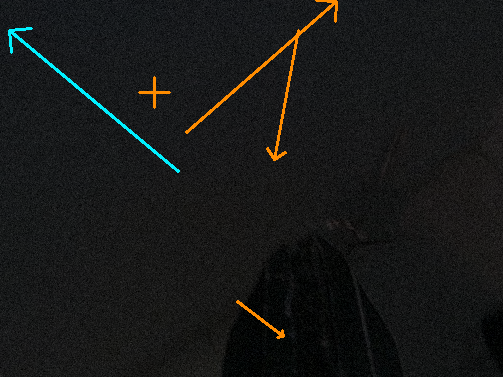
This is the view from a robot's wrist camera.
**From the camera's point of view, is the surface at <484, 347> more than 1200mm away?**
No

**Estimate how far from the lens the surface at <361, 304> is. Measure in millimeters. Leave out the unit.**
77

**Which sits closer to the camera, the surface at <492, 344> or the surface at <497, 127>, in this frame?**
surface at <492, 344>

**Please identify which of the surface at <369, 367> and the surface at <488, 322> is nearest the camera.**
surface at <369, 367>

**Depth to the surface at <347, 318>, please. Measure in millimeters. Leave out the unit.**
73

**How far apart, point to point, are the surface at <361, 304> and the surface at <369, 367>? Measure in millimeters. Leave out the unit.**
14

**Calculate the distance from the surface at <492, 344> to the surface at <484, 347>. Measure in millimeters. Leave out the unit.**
12

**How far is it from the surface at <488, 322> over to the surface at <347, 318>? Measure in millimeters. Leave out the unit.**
650

